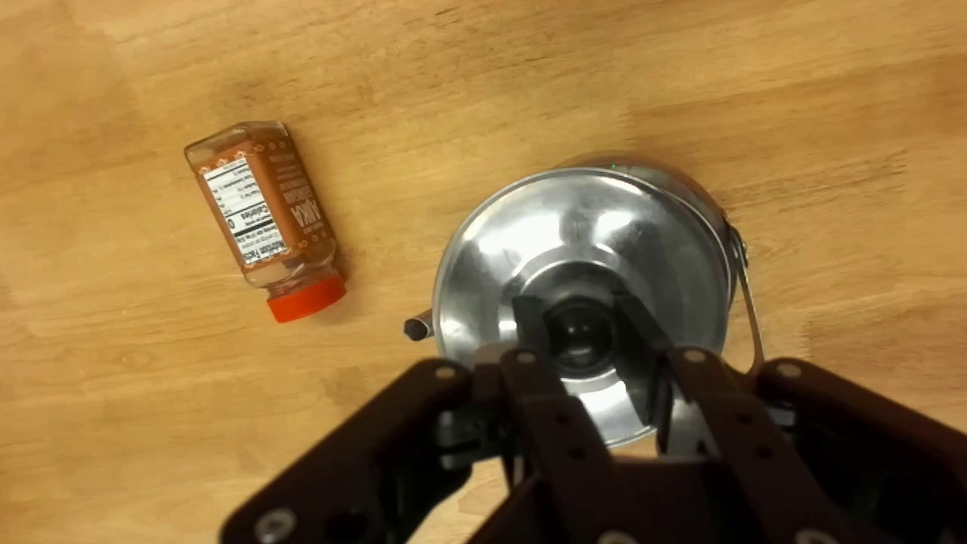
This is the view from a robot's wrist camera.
**Looking from the bottom of the picture upward, is the spice jar seen later than the red cap at pixel (290, 307)?
1: yes
2: no**
1: yes

**To place a cup beside the lid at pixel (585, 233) on the side away from the spice jar, should it go right or left of the lid in the image?
1: right
2: left**
1: right

**Would the spice jar need a longer hook than the lid to pull it in to the camera?
1: yes
2: no**
1: yes

**In a top-bottom mirrored copy of this photo, which side shows the red cap at pixel (290, 307), right or left?
1: left
2: right**
1: left

**In which direction, rightward or leftward from the camera, would a sideways sweep of the red cap at pixel (290, 307) bring it into contact with the lid?
1: leftward
2: rightward**
2: rightward

**If the camera's view of one object were obstructed by the other after lining them up, which would be getting obstructed, the red cap at pixel (290, 307) or the lid?
1: the lid
2: the red cap**
2: the red cap

